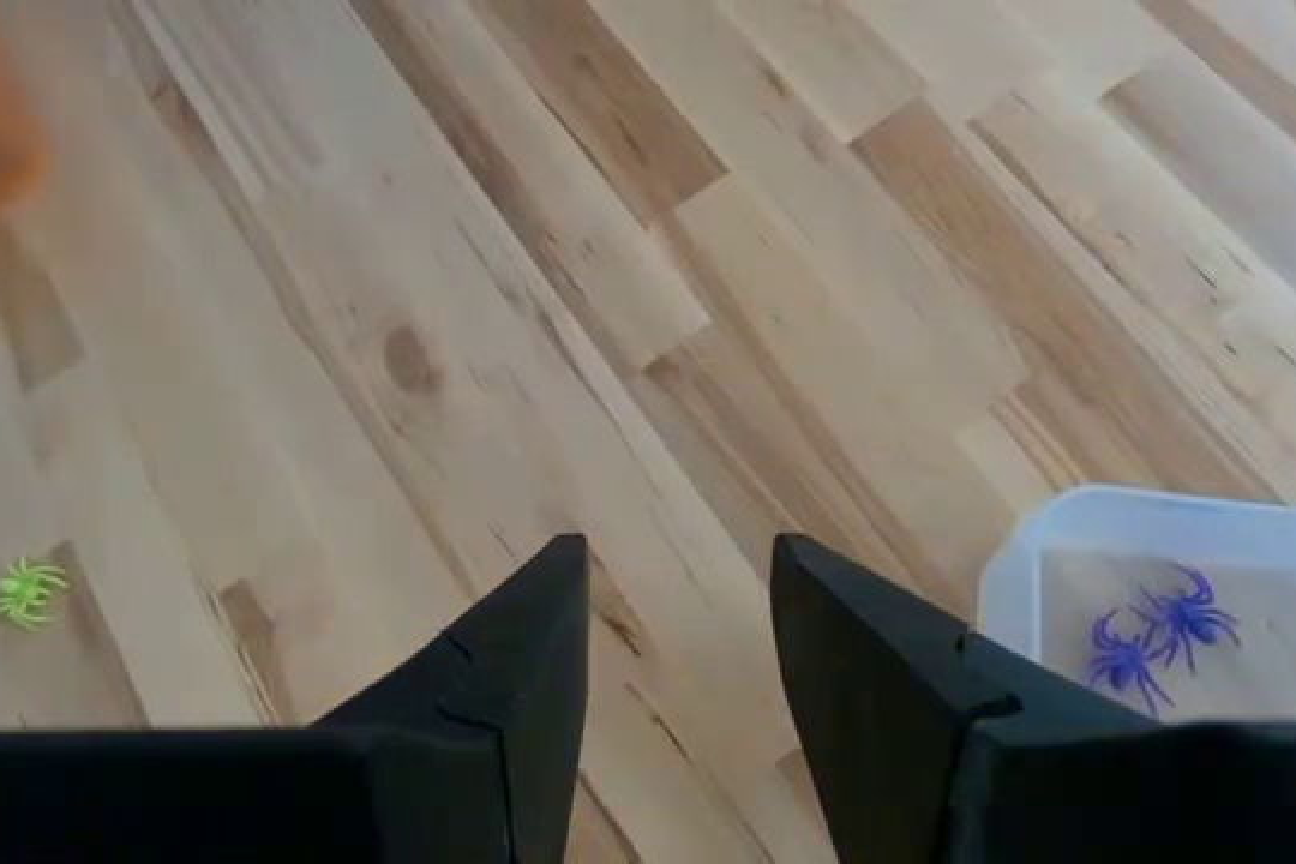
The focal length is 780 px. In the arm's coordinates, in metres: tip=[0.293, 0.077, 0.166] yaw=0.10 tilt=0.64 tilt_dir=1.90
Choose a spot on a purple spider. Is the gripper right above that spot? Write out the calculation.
Purple spider: at (1122, 658)
Going straight down, the gripper lands at: (731, 608)
Offset right in the image ≈ 0.130 m
Offset up in the image ≈ -0.017 m
Image right, in the arm's axes = (cos(yaw), sin(yaw)) = (cos(0.10), sin(0.10)) = (0.995, 0.100)
Image up, in the arm's axes = (-sin(yaw), cos(yaw)) = (-0.100, 0.995)
Move = offset right * image right + offset up * image up = 0.130 * (0.995, 0.100) + (-0.017) * (-0.100, 0.995) = (0.131, -0.004) m
New position = tip + move = (0.293, 0.077) + (0.131, -0.004) = (0.424, 0.073) m
Length of the move = sqrt(0.131^2 + (-0.004)^2) = 0.131 m
Lined up (within 0.02 m)? 0.131 >= 0.02, so no
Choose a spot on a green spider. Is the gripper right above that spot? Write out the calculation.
Green spider: at (30, 584)
Going straight down, the gripper lands at: (731, 608)
Offset right in the image ≈ -0.281 m
Offset up in the image ≈ 0.009 m
Image right, in the arm's axes = (cos(yaw), sin(yaw)) = (cos(0.10), sin(0.10)) = (0.995, 0.100)
Image up, in the arm's axes = (-sin(yaw), cos(yaw)) = (-0.100, 0.995)
Move = offset right * image right + offset up * image up = -0.281 * (0.995, 0.100) + 0.009 * (-0.100, 0.995) = (-0.280, -0.019) m
New position = tip + move = (0.293, 0.077) + (-0.280, -0.019) = (0.013, 0.058) m
Length of the move = sqrt((-0.280)^2 + (-0.019)^2) = 0.281 m
Lined up (within 0.02 m)? 0.281 >= 0.02, so no
